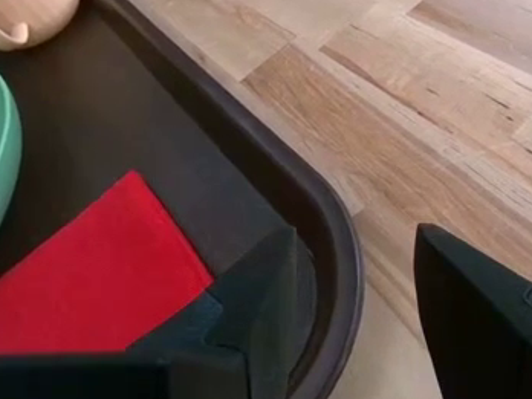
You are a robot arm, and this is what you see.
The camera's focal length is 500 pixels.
Give the distance from the end effector fingertips to the pale yellow handle at x=6, y=42.
Answer:
13.5 inches
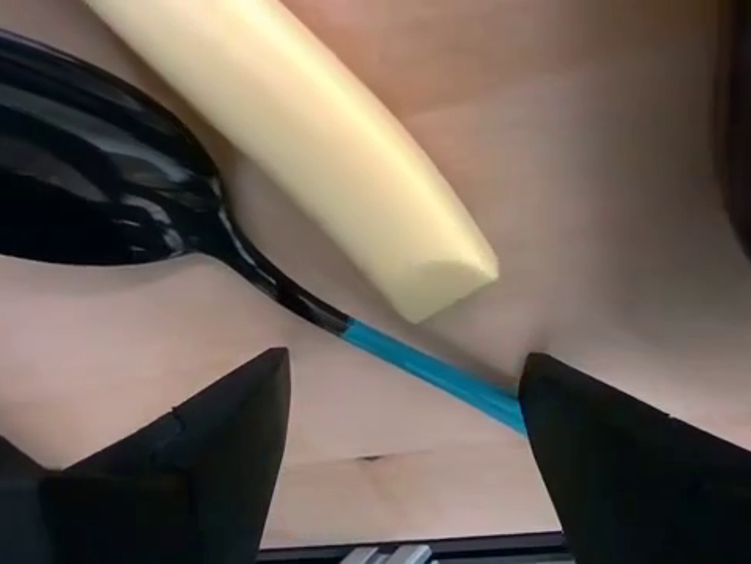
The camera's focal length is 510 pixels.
Give the distance from the end effector fingertips to the pale yellow handle at x=238, y=55.
Answer:
2.8 inches
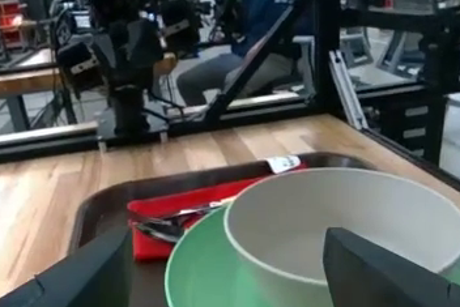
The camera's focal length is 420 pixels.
Give the distance from the end effector fingertips to the white bowl at x=309, y=200.
Answer:
11.7 inches
